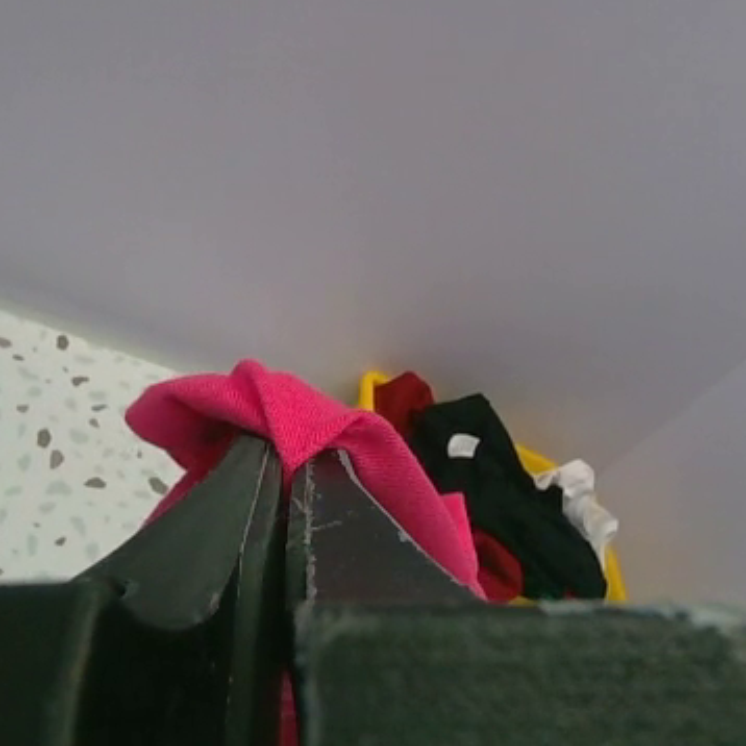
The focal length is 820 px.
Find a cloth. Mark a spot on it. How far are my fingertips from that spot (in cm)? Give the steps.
Where the fingertips would meet: at (293, 424), depth ≈ 14.8 cm
Cloth: at (582, 507), depth ≈ 100.7 cm
Ahead = object depth - fingertip depth = 100.7 - 14.8 = 85.9 cm
Right of the fingertips ≈ 31.1 cm
Down from the fingertips ≈ 24.6 cm
Distance = sqrt(ahead^2 + right^2 + down^2) = sqrt(85.9^2 + 31.1^2 + 24.6^2) = 94.6 cm
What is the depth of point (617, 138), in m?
0.781
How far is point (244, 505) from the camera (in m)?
0.097
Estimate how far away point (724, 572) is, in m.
0.947
